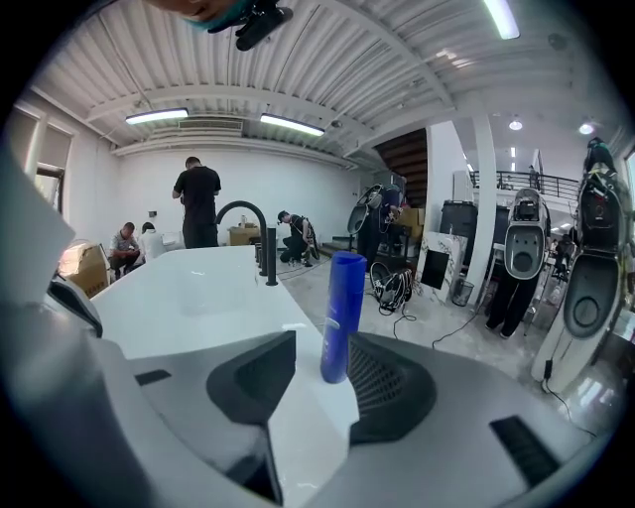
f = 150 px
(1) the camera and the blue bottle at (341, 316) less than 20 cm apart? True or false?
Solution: True.
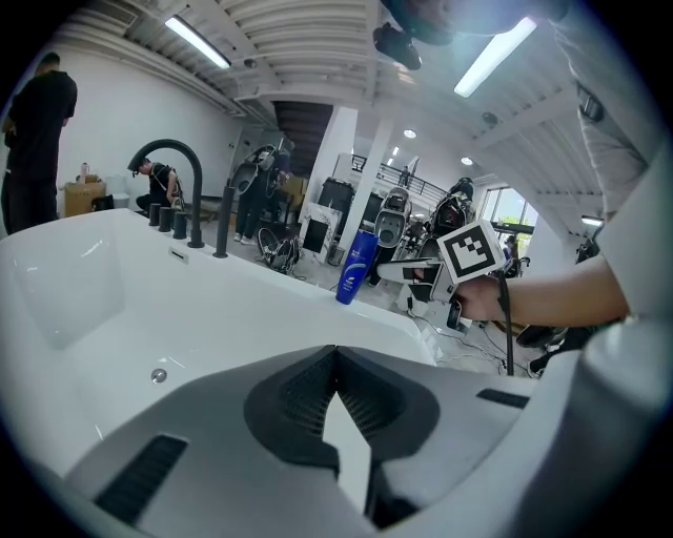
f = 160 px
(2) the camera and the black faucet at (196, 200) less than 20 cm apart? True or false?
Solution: False.
